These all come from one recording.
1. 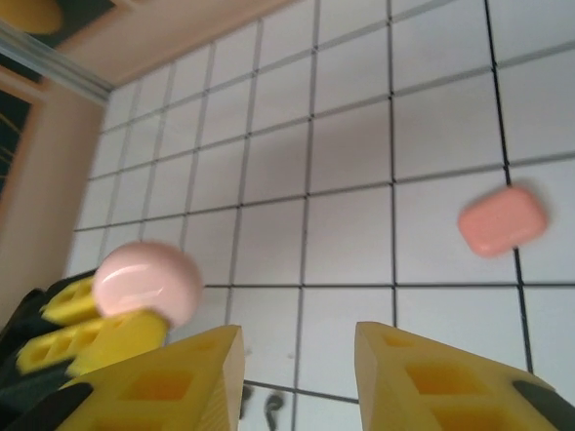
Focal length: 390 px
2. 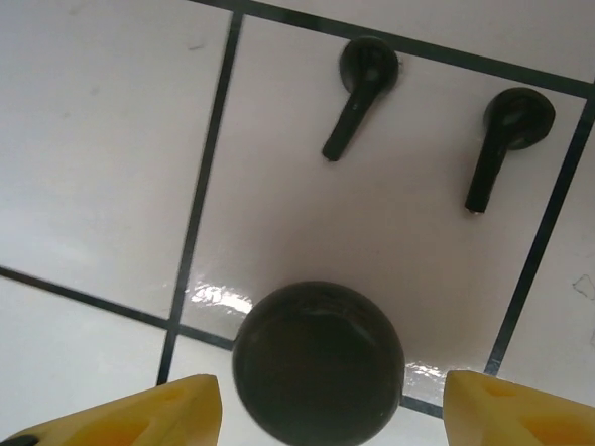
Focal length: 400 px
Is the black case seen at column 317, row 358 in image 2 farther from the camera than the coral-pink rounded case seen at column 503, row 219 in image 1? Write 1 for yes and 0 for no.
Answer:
0
